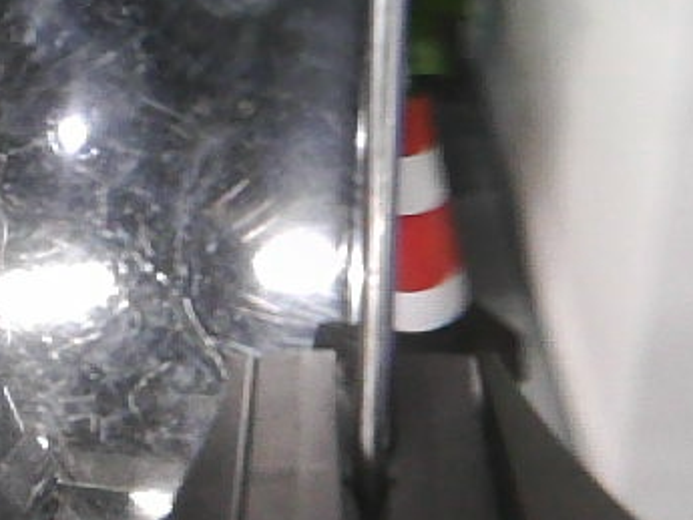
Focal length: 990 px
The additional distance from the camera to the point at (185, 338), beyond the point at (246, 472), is 7.3 cm.
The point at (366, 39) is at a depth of 14.2 cm.
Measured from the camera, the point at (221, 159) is 16.1 cm away.
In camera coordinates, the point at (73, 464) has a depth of 18.0 cm.
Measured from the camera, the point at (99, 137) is 16.5 cm away.
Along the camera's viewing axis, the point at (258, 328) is 16.6 cm out.
